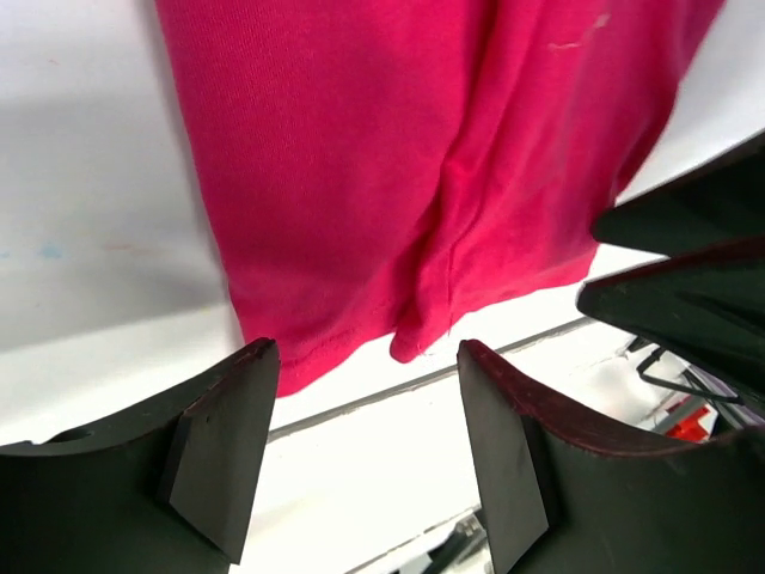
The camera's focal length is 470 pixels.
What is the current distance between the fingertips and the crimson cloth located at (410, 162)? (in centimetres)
5.8 centimetres.
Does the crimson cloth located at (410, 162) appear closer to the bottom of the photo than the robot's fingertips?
No.
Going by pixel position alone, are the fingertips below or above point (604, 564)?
Above.
